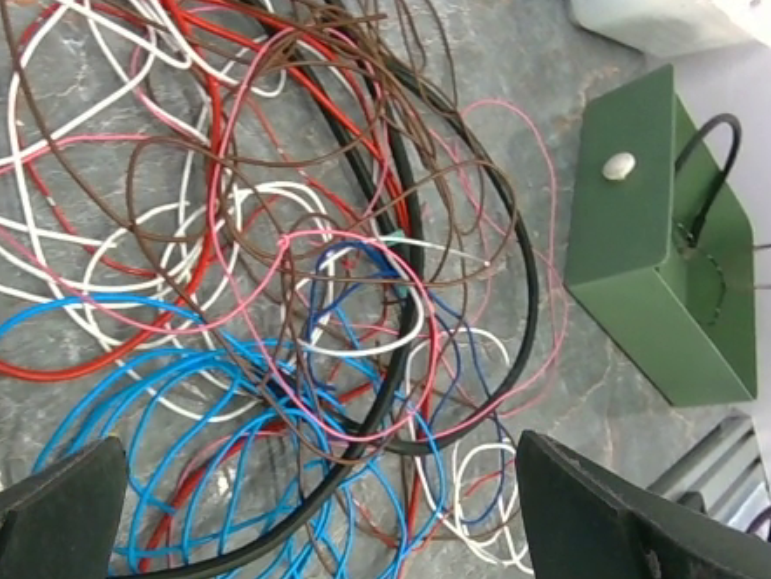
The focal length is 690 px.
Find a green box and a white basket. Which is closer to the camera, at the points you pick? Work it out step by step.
Green box: pixel (675, 306), depth ≈ 44.1 cm
White basket: pixel (663, 0), depth ≈ 49.4 cm
Compare the depths: 44.1 < 49.4
Closer to the camera: green box
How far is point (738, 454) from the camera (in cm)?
65.5
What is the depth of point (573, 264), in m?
0.462
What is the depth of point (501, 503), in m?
0.365
